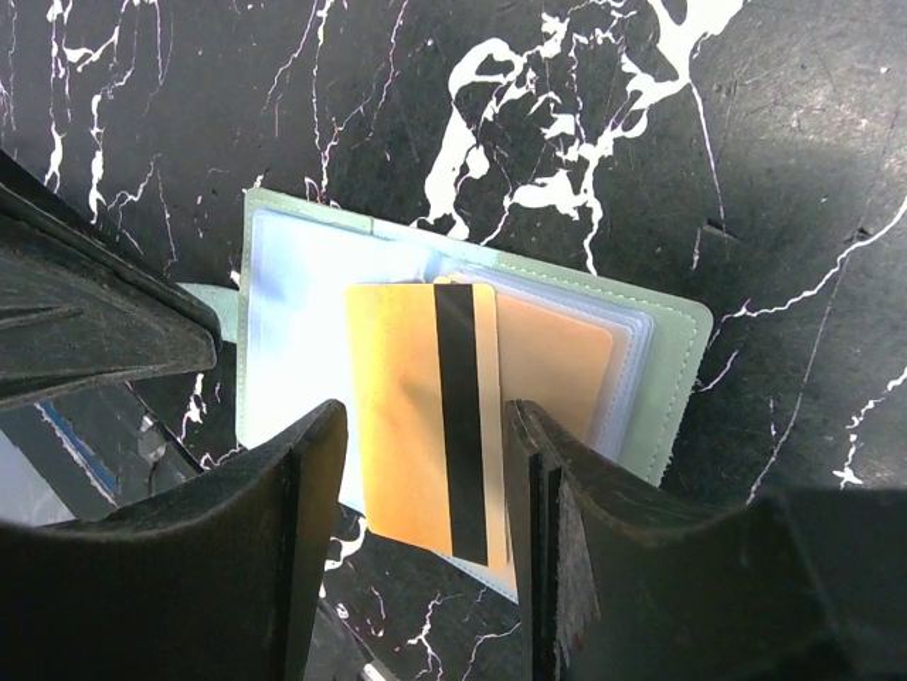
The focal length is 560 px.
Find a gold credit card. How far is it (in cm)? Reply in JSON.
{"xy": [423, 339], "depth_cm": 16.4}
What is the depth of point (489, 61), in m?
0.147
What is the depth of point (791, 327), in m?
0.126
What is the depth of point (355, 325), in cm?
17.7
